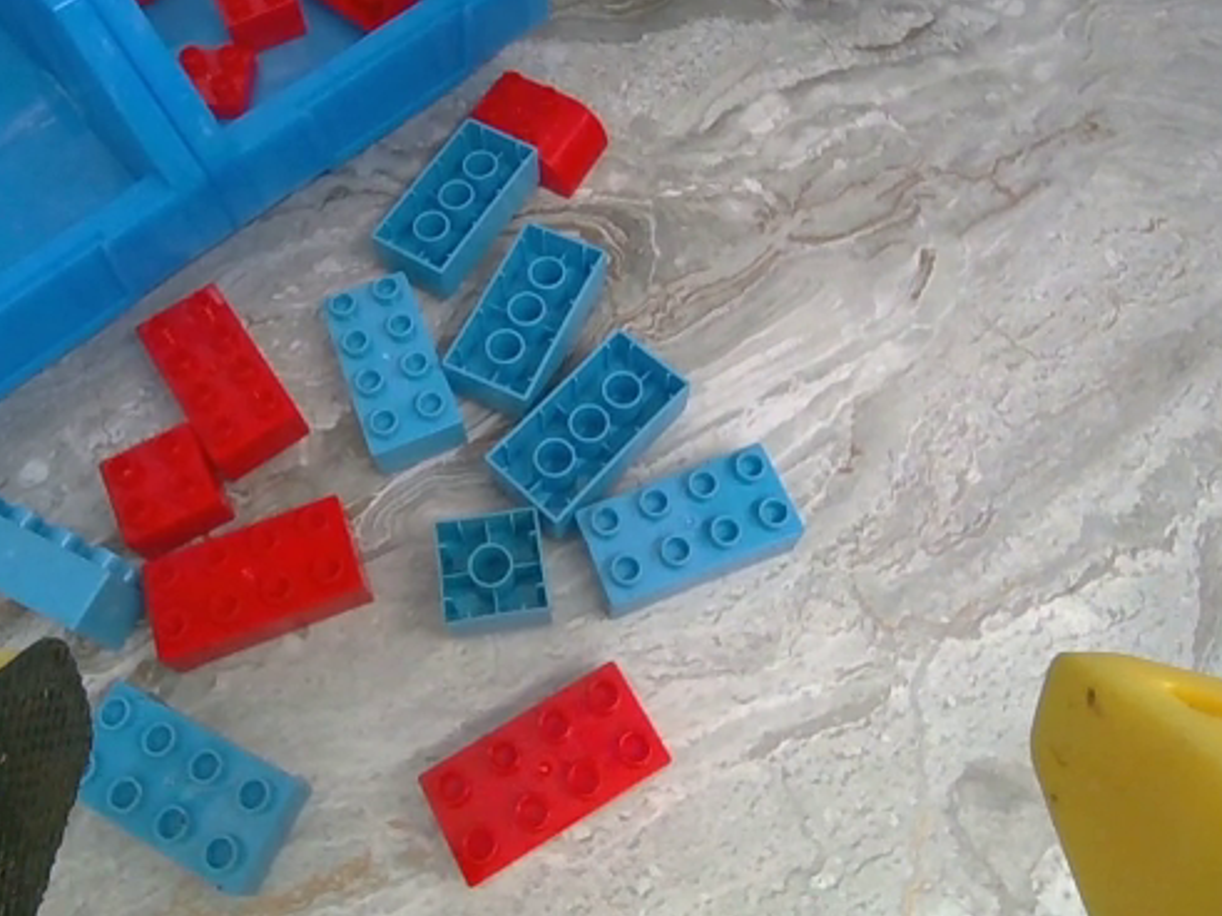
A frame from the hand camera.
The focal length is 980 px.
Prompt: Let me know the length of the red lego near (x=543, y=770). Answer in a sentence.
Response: I make the red lego near (x=543, y=770) about 6.3cm.

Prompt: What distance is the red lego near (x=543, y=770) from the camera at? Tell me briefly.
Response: Roughly 26.6cm.

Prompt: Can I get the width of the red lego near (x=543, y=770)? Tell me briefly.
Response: Probably around 3.2cm.

